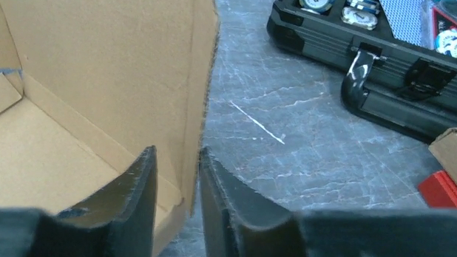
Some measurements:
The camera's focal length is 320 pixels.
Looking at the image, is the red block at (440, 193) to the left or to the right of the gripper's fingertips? right
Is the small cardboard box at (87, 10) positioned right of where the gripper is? No.
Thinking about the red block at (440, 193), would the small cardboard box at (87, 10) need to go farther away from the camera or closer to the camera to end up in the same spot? farther
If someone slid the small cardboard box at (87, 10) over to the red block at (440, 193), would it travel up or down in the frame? down
